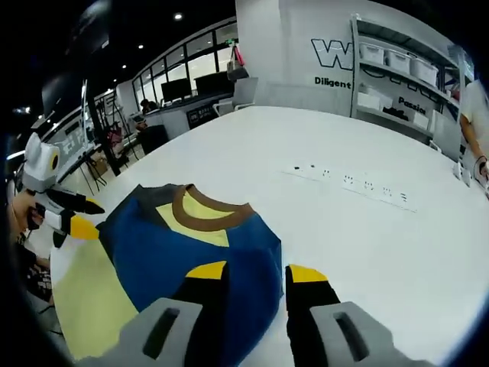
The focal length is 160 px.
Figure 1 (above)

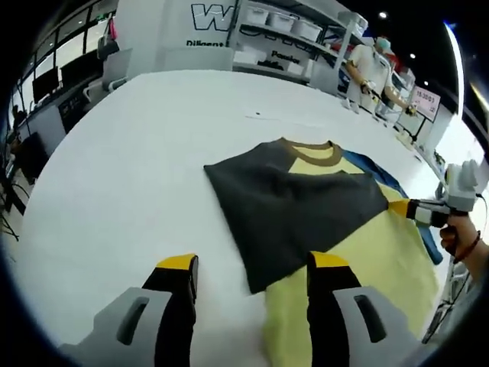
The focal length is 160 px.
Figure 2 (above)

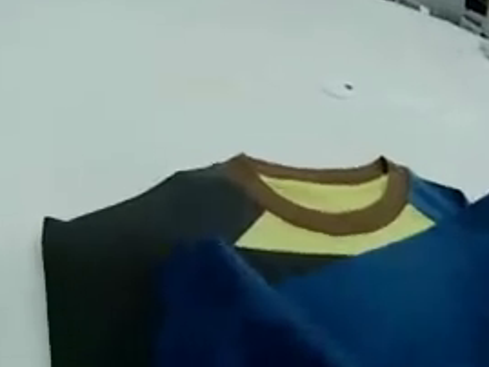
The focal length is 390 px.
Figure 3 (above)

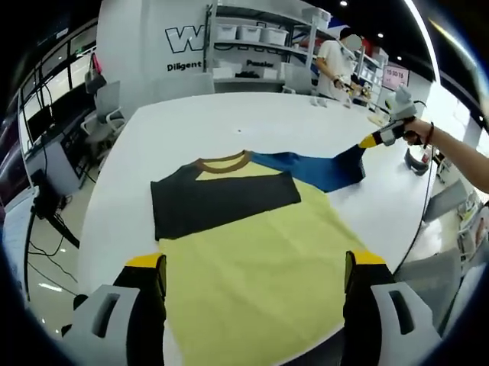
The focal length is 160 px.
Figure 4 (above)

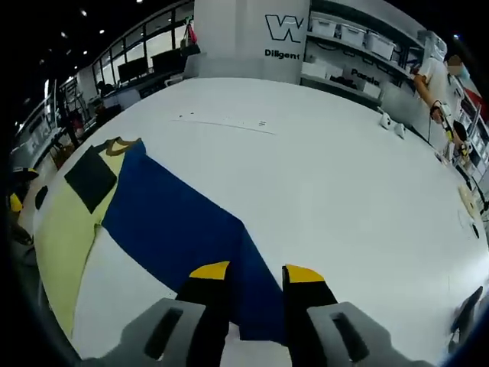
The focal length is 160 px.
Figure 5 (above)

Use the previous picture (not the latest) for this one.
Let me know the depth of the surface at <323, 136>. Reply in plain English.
The camera sees the surface at <323, 136> at a depth of 58.1 centimeters.
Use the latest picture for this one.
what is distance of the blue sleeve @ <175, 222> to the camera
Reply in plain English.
From the lens, the blue sleeve @ <175, 222> is about 17.5 centimeters away.
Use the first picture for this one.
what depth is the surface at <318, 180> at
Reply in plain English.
The image puts the surface at <318, 180> at a depth of 26.7 centimeters.
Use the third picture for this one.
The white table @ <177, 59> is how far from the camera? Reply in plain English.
The white table @ <177, 59> lies at roughly 37.4 centimeters from the camera.
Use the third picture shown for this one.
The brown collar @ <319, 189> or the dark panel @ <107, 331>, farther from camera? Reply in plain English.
Seen from the camera, of the brown collar @ <319, 189> and the dark panel @ <107, 331> the further one is the brown collar.
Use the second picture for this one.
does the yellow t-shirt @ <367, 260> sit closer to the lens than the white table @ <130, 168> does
yes
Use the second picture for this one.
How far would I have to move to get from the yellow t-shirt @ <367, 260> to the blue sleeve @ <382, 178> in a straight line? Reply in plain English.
As the crow flies, the yellow t-shirt @ <367, 260> to the blue sleeve @ <382, 178> is 23.6 centimeters.
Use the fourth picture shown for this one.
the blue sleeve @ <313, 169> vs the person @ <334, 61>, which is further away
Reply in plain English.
Of the blue sleeve @ <313, 169> and the person @ <334, 61>, the more distant from the viewpoint is the person.
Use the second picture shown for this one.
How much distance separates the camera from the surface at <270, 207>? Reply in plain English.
The distance between the camera and the surface at <270, 207> comes out to 16.5 centimeters.
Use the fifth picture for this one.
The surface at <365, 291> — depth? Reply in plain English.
From the lens, the surface at <365, 291> is about 12.3 centimeters away.
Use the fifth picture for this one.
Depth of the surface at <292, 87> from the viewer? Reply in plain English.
The distance between the camera and the surface at <292, 87> comes out to 65.4 centimeters.
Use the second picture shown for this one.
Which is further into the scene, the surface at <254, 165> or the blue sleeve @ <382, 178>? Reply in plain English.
As for the surface at <254, 165> and the blue sleeve @ <382, 178>, the farther away is the blue sleeve @ <382, 178>.
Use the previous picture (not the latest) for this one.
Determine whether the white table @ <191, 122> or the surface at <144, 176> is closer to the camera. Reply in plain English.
In the depth comparison of the white table @ <191, 122> and the surface at <144, 176>, the closer one is the surface at <144, 176>.
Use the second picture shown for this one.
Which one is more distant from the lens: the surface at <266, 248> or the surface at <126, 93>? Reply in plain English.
Between the surface at <266, 248> and the surface at <126, 93>, the greater distance from the camera belongs to the surface at <126, 93>.
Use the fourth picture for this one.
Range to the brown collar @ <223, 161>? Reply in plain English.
The depth of the brown collar @ <223, 161> is 39.7 centimeters.
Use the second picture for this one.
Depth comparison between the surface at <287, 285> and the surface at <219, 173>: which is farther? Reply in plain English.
In terms of distance to the camera, between the surface at <287, 285> and the surface at <219, 173> the larger belongs to the surface at <219, 173>.
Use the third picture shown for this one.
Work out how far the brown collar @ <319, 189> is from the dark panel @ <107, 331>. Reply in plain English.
The direct distance between the brown collar @ <319, 189> and the dark panel @ <107, 331> works out to 16.6 centimeters.
